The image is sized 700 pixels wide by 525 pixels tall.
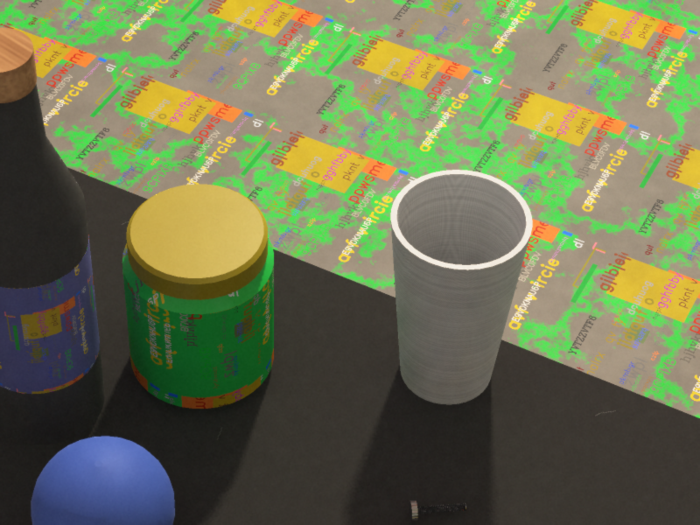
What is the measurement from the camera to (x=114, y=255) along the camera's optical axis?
1.016 m

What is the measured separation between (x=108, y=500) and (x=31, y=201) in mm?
138

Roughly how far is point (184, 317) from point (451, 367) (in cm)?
13.9

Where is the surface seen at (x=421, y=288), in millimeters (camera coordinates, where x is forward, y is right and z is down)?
(882, 34, 12)

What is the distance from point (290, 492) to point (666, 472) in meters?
0.190

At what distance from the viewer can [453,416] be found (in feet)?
3.096

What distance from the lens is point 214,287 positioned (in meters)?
0.876

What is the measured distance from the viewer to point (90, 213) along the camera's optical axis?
1039mm

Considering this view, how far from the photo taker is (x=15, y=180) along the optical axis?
2.651 feet

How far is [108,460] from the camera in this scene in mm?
834

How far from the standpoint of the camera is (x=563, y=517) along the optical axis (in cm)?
90.1

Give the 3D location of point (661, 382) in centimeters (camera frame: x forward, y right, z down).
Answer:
(198.5, 33.7, 13.0)

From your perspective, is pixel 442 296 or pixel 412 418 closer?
pixel 442 296

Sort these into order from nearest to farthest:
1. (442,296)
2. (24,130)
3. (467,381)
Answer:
(24,130)
(442,296)
(467,381)

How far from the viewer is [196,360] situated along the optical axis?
907 mm

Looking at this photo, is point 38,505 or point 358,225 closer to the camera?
point 38,505

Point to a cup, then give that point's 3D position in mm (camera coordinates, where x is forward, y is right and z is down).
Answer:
(450,297), at (878, 48, 17)
